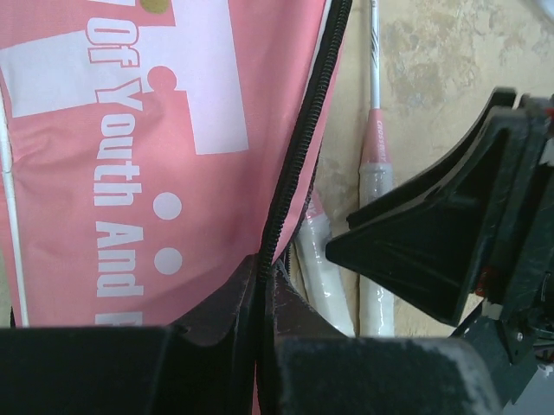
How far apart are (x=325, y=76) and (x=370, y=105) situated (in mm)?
154

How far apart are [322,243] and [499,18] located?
35.8cm

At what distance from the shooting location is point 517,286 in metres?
0.146

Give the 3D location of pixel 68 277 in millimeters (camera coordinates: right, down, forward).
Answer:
(-114, 36, 179)

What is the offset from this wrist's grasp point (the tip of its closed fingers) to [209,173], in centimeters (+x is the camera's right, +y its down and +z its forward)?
(-3.3, -4.5, 4.1)

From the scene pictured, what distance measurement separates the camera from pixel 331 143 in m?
0.253

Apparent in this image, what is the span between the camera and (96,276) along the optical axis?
0.181 meters

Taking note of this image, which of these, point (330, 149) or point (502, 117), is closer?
point (502, 117)

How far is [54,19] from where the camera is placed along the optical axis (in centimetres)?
16.5

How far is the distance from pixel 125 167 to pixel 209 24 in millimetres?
95

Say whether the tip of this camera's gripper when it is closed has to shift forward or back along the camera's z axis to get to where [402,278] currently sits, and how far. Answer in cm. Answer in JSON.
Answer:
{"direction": "forward", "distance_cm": 3.2}

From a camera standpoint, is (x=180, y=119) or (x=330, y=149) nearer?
(x=180, y=119)

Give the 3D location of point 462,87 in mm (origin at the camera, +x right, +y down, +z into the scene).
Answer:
(183, -125, 340)

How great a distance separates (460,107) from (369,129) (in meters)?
0.142

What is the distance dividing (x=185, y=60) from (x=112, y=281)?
13.0cm

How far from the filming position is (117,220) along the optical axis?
7.23 inches

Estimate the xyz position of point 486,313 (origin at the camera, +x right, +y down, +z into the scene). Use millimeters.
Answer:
(98, 50, 161)

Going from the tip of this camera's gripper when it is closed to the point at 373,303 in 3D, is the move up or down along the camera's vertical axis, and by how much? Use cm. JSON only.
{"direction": "down", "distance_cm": 4.3}

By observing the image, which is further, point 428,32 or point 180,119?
point 428,32

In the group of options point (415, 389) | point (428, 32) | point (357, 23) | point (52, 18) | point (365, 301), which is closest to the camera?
point (415, 389)

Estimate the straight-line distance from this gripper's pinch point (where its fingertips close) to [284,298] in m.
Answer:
0.051

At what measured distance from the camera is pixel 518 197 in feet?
0.433

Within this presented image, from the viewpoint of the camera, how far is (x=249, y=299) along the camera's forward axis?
9.7 centimetres

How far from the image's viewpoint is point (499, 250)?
14.7 cm

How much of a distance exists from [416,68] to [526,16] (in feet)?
0.756

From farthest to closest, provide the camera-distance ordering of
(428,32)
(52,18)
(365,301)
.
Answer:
(428,32)
(365,301)
(52,18)

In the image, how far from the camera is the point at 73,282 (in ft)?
0.587
